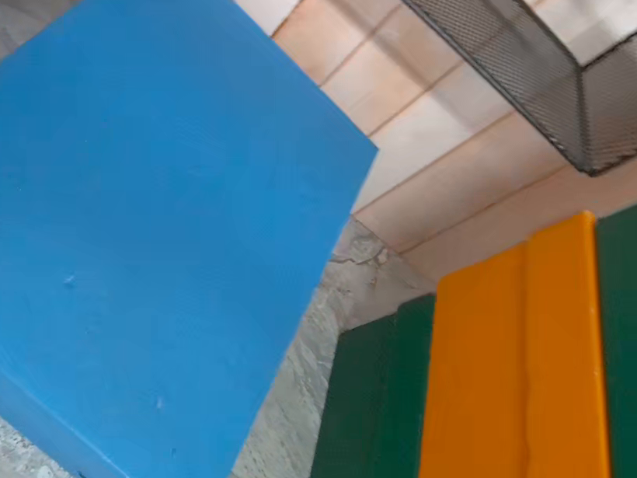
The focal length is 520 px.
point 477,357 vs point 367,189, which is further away point 367,189
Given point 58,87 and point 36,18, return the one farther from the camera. point 36,18
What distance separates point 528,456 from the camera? 33.8 cm
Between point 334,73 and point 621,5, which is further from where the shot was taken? point 334,73
